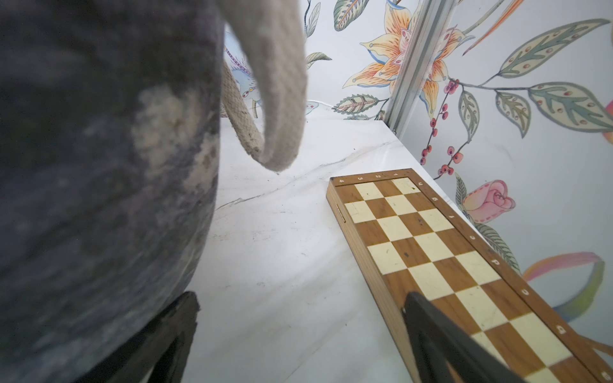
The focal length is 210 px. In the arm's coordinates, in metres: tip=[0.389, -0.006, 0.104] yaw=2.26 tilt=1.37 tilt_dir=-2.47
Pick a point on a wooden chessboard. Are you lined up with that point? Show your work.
Wooden chessboard: pixel (431, 252)
Going straight down, the gripper lands at: (290, 369)
Gap right in the image ~ 0.126 m
Gap up in the image ~ 0.076 m
Image right, in the arm's axes = (cos(yaw), sin(yaw)) = (cos(2.26), sin(2.26)) = (-0.636, 0.772)
Image up, in the arm's axes = (-sin(yaw), cos(yaw)) = (-0.772, -0.636)
Move = gap right * image right + gap up * image up = 0.126 * (-0.636, 0.772) + 0.076 * (-0.772, -0.636) = (-0.139, 0.049) m
Target = tip + move = (0.389, -0.006) + (-0.139, 0.049) = (0.250, 0.043) m
Length of the move = sqrt((-0.139)**2 + 0.049**2) = 0.147 m
Lined up (within 0.02 m)? 0.147 >= 0.02, so no
